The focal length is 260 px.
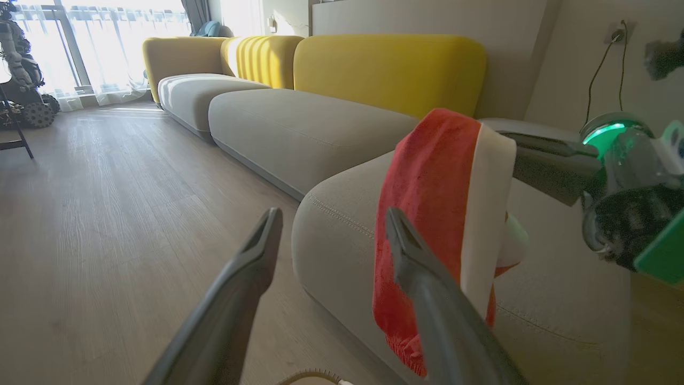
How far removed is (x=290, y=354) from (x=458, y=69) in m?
1.158

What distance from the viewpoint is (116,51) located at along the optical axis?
2936mm

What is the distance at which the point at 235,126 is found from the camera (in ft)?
4.279

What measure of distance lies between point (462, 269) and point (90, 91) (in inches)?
164.58

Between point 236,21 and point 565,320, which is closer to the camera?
point 565,320

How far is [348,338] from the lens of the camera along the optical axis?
24.56 inches

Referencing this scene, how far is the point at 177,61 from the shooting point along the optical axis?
8.103 feet

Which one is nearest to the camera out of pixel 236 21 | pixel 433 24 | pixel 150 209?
pixel 150 209

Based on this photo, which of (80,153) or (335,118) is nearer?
(335,118)

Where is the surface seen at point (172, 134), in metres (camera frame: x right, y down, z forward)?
(-1.293, -0.387, 2.006)

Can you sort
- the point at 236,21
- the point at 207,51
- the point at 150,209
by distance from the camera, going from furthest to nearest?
the point at 236,21, the point at 207,51, the point at 150,209

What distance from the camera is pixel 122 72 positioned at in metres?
3.034

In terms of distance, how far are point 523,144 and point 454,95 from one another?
3.635 ft

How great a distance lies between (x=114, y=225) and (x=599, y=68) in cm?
205.1

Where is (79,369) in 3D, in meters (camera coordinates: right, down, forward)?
(-0.576, 0.410, 0.536)

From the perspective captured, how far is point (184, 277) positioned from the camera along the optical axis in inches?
30.66

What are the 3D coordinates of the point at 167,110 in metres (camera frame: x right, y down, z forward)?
(-1.515, -0.651, 2.270)

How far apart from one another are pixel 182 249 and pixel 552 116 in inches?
65.34

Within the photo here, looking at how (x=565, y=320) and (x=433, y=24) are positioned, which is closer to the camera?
(x=565, y=320)

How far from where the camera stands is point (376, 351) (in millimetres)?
473

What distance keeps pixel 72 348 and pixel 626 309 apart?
1.064 metres

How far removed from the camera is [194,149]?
1718mm

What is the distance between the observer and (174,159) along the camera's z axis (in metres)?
1.569
